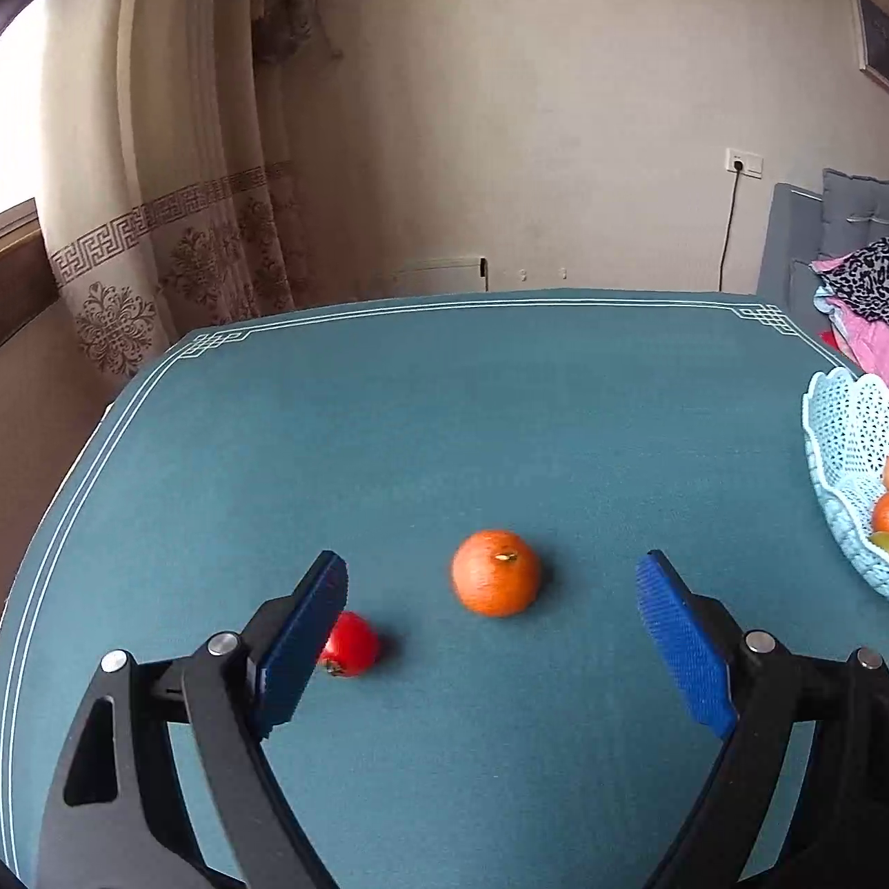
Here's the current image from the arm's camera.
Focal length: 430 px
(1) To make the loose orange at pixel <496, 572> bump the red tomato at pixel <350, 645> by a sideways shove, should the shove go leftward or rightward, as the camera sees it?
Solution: leftward
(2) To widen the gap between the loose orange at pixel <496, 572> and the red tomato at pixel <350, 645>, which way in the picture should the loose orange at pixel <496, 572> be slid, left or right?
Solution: right
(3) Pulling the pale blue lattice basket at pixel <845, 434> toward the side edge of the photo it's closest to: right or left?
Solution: right
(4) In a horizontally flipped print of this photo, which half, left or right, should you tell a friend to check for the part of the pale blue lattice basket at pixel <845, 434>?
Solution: left
